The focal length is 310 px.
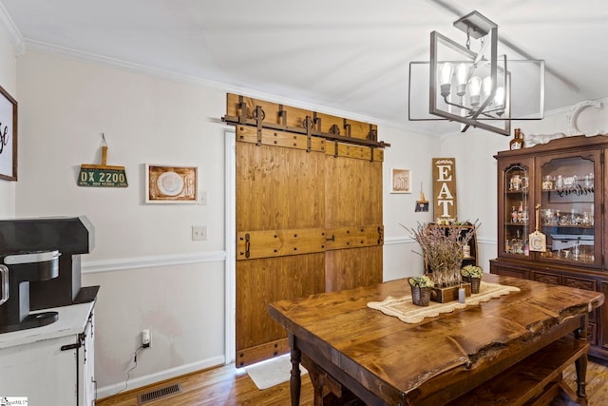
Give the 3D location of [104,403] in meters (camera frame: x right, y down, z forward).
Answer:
(-1.37, 1.38, 2.11)

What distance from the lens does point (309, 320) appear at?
1.55 meters

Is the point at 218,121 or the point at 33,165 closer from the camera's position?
the point at 33,165

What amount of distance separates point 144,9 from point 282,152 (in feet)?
5.03

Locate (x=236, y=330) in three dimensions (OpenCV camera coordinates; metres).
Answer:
(-0.59, 1.10, 2.66)

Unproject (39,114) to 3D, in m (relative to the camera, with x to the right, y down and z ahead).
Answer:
(-1.71, -0.57, 1.99)

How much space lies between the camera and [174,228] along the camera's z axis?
7.91 feet

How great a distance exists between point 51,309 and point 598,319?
3.97 meters

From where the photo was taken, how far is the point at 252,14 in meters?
1.66

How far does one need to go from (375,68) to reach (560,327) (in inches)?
80.2

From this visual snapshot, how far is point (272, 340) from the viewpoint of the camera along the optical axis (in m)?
2.82

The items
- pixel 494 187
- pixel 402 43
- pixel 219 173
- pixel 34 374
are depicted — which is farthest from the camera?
pixel 494 187

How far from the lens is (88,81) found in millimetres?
2125

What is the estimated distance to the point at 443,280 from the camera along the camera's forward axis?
73.5 inches

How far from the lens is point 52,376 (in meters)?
1.32

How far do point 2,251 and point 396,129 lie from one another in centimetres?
369

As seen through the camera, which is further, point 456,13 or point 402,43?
point 402,43

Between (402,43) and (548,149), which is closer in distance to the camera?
(402,43)

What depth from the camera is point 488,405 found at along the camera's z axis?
4.71 ft

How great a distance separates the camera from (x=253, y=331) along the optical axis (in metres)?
2.73

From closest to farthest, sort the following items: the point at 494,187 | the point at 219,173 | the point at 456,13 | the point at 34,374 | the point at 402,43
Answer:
the point at 34,374 < the point at 456,13 < the point at 402,43 < the point at 219,173 < the point at 494,187

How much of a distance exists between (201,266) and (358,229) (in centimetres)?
172

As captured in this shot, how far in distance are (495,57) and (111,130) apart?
2.43 metres
